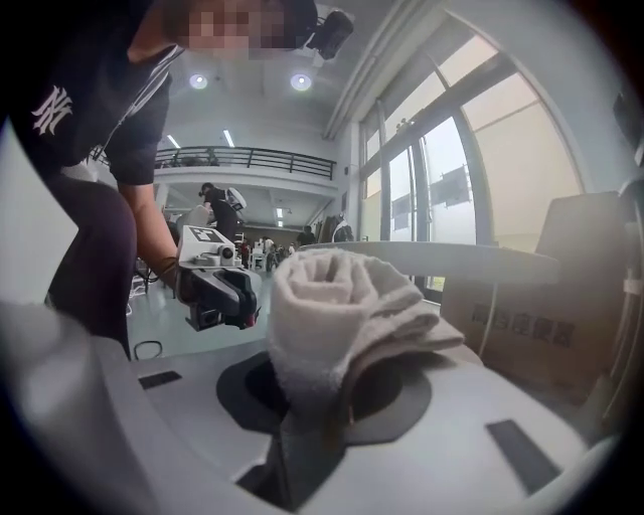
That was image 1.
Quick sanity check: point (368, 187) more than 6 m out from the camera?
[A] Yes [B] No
B
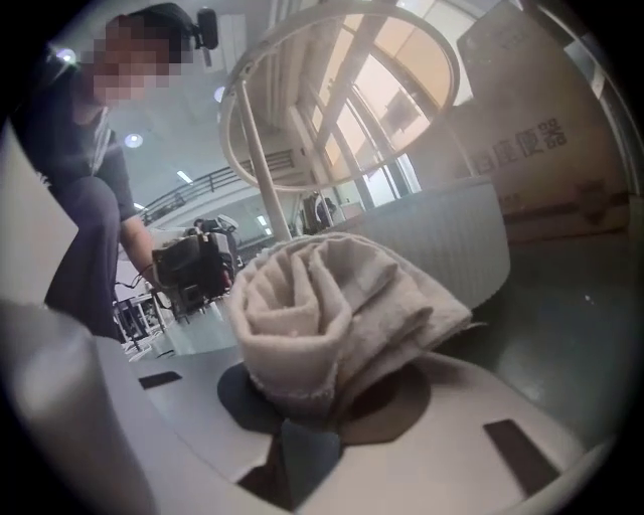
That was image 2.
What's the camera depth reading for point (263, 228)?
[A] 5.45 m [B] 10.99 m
A
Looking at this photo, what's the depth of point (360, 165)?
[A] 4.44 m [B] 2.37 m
B
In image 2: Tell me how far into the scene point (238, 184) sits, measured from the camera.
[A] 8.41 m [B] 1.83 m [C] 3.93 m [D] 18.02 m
C
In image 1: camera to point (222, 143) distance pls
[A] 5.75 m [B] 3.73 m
B
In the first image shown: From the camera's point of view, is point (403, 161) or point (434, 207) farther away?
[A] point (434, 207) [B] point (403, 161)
B
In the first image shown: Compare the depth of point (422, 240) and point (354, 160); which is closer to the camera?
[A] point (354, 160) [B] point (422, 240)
B
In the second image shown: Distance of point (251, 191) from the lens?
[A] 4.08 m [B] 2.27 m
A
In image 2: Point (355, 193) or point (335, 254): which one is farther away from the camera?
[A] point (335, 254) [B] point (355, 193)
B
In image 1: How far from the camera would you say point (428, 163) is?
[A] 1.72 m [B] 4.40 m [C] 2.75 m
A
